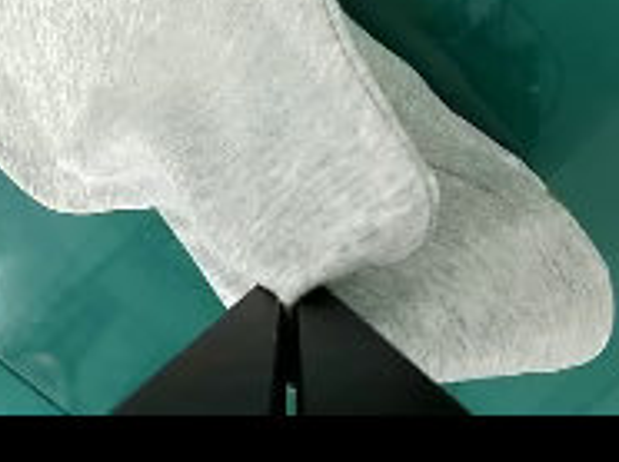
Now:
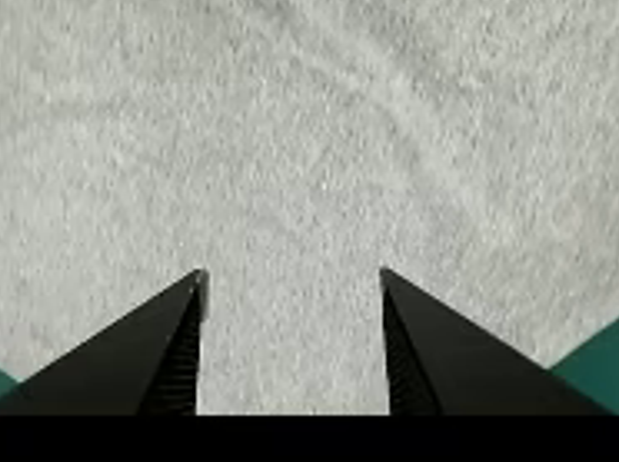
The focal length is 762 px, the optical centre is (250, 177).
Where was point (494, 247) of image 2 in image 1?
out of view
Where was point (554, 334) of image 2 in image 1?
out of view
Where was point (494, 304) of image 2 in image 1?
out of view
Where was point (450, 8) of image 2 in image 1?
out of view
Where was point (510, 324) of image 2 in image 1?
out of view
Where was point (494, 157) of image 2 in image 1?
out of view
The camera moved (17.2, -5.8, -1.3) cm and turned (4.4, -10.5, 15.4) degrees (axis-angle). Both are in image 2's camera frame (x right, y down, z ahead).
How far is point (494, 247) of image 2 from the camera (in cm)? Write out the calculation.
Same point in image 1: out of view, so can't triangulate
Depth by eye ≈ 32.4 cm
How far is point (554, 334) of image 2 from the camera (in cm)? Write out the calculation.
Same point in image 1: out of view, so can't triangulate
Depth by eye ≈ 32.8 cm
